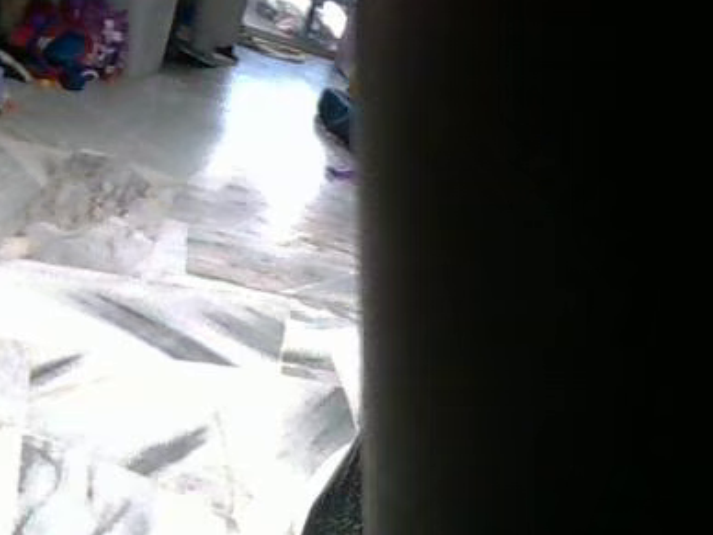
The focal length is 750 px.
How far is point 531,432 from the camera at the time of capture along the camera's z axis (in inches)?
2.38

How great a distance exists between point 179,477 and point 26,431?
0.242 m

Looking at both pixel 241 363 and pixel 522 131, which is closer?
pixel 522 131

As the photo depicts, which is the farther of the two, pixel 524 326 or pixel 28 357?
pixel 28 357

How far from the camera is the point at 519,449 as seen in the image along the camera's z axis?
0.200 feet

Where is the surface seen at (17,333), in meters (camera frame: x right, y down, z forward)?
(-0.606, 0.122, 1.424)

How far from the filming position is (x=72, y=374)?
136.0 centimetres

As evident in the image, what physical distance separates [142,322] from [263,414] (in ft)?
1.134

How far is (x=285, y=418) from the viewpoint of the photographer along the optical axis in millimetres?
1395

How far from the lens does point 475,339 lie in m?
0.061

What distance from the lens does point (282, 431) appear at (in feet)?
4.465

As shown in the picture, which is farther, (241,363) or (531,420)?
(241,363)

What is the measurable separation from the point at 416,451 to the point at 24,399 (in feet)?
4.363

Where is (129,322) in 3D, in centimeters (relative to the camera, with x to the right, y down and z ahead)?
(-44.7, 11.2, 154.8)

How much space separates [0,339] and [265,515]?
592mm

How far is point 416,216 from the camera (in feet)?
0.203

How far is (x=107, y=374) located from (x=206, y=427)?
21.2 centimetres

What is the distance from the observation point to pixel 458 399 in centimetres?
6.3

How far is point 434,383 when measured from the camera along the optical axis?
6.4 centimetres

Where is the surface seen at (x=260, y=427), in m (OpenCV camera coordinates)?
(-0.170, 0.287, 1.355)

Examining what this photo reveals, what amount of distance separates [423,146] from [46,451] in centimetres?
124.6
